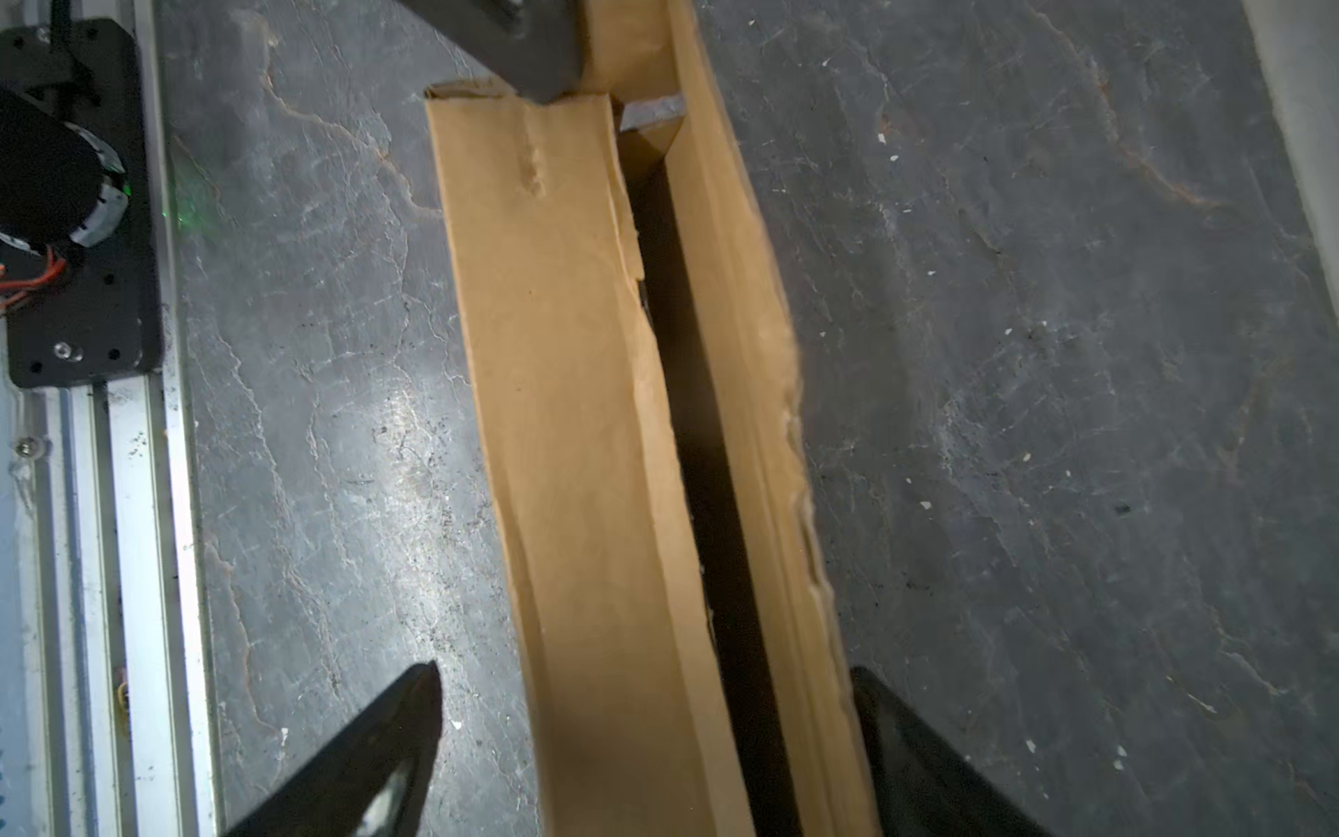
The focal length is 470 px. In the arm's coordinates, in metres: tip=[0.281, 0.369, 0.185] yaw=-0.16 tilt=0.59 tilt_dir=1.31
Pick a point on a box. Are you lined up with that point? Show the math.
Box: at (625, 321)
Where the gripper would land: (632, 672)
Offset right in the picture ≈ -0.001 m
Offset up in the picture ≈ 0.072 m
Picture right, in the arm's axes = (cos(yaw), sin(yaw)) = (cos(-0.16), sin(-0.16)) = (0.987, -0.159)
Picture up, in the arm's axes = (-sin(yaw), cos(yaw)) = (0.159, 0.987)
Move = offset right * picture right + offset up * picture up = -0.001 * (0.987, -0.159) + 0.072 * (0.159, 0.987) = (0.010, 0.071) m
Target = tip + move = (0.281, 0.369) + (0.010, 0.071) = (0.291, 0.440) m
Distance to move = sqrt(0.010^2 + 0.071^2) = 0.072 m
Lined up (within 0.02 m)? 0.072 >= 0.02, so no
